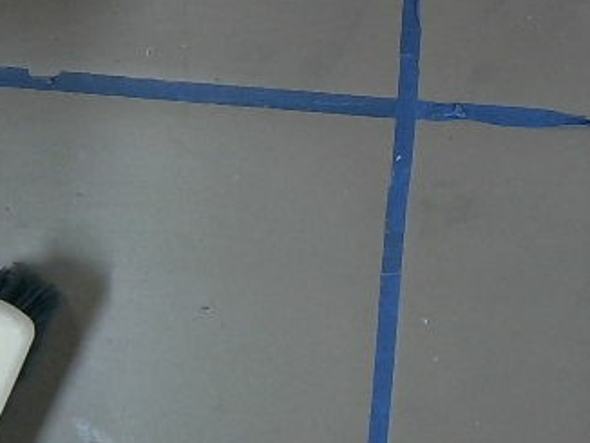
- How much distance separates the camera from point [185, 107]?
- Around 424 mm.
- What distance separates point [185, 107] from point [286, 94]?
- Around 51 mm.
- what is distance of point [286, 94] to the camera
- Around 421 mm.
- Point [66, 241] — depth?
- Around 434 mm.
- Range to point [415, 170]?
- Around 422 mm.
- Tell me the distance from the viewpoint to point [339, 286].
- Around 431 mm.
- what is distance between point [415, 170] and point [339, 286]
- Around 71 mm.
